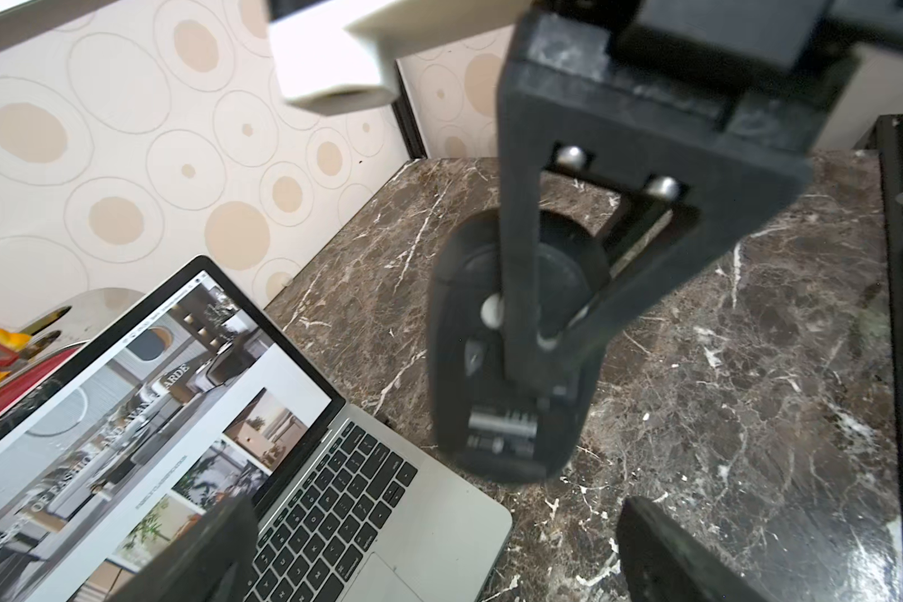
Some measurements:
Prompt: Please report the distance between the fingertips and the silver-grey laptop. Use millimetres. A rough figure will do.
Response: 312

